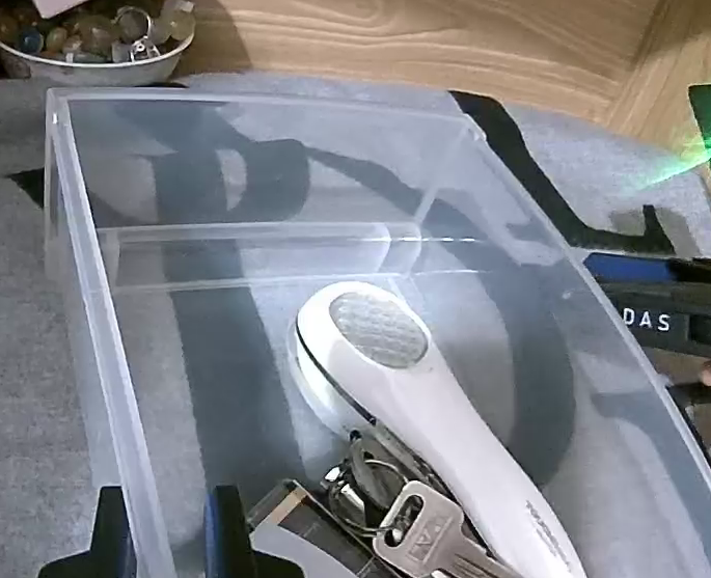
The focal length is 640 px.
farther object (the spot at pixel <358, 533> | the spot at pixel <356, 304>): spot at pixel <356, 304>
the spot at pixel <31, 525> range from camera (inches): 6.0
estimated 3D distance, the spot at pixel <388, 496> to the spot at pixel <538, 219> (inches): 4.4
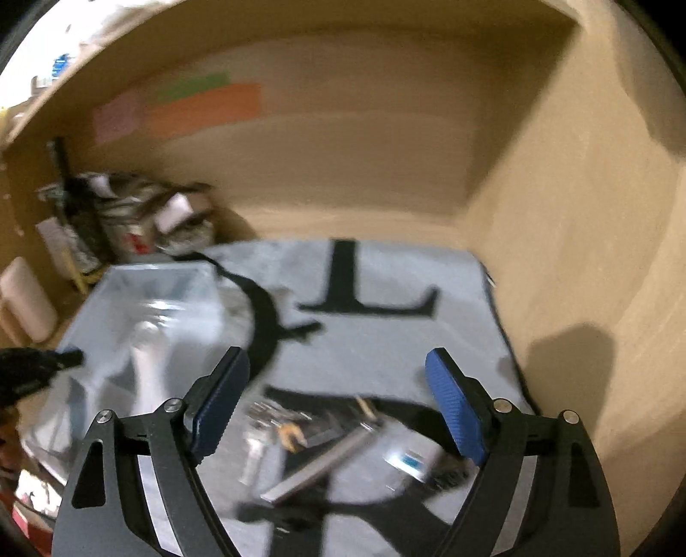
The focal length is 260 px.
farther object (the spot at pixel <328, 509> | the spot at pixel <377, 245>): spot at pixel <377, 245>
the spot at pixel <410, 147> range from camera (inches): 13.3
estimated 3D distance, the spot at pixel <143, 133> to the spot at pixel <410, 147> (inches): 17.9
